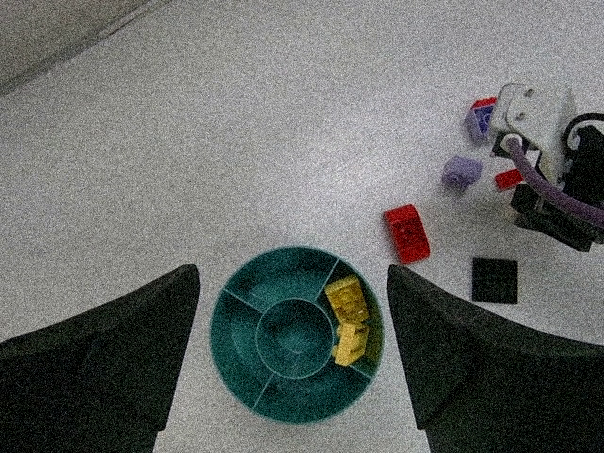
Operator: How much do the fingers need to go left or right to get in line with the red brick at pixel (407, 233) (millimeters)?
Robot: Right by 116 mm.
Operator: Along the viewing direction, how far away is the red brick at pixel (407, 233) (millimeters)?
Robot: 396 mm.
